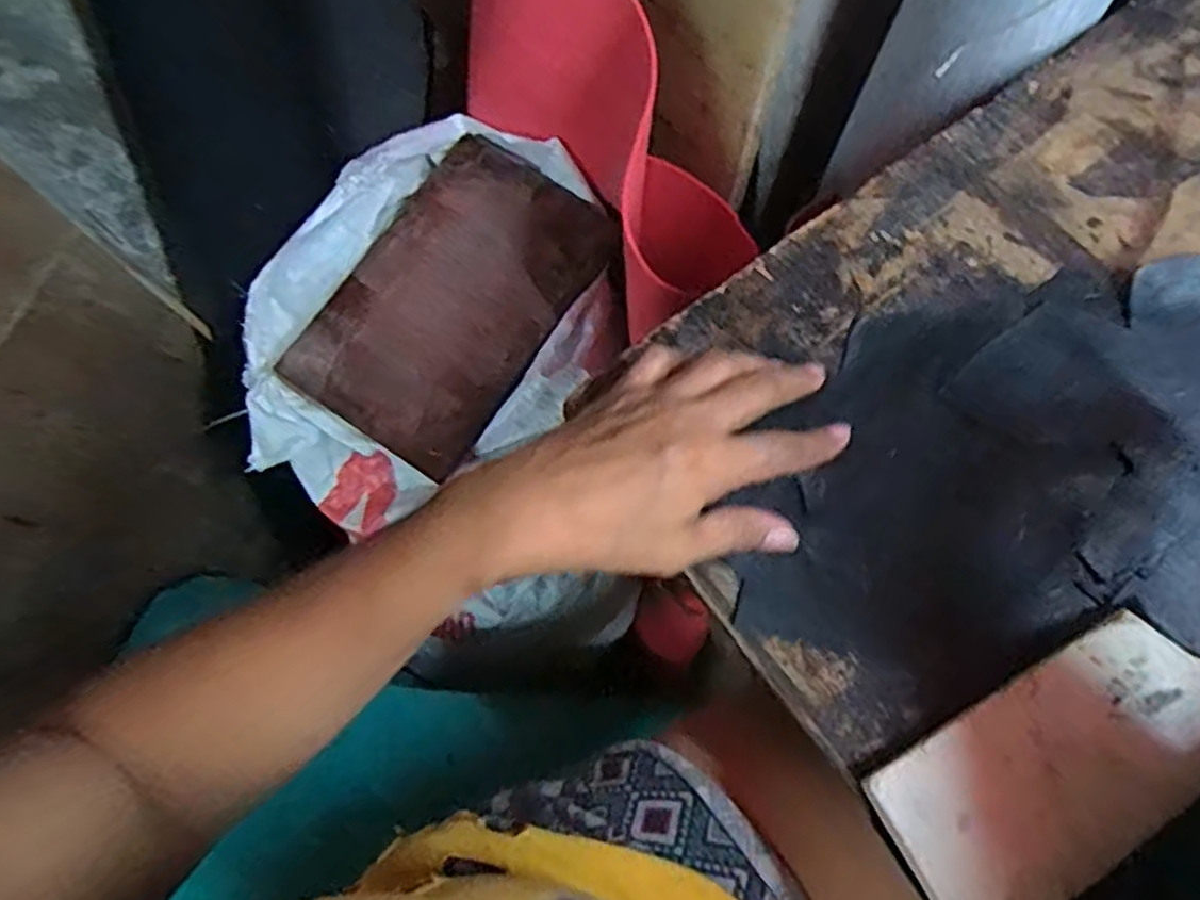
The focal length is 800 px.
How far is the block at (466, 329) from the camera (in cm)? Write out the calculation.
Edge pixels: (547, 176), (357, 430)
Actual size ≈ 28.4 cm
Size in pixels = √((547 − 357)² + (430 − 176)²) = 317 px
Depth = focal length × actual size / size in pixels = 800 × 28.4 / 317 = 71.7 cm
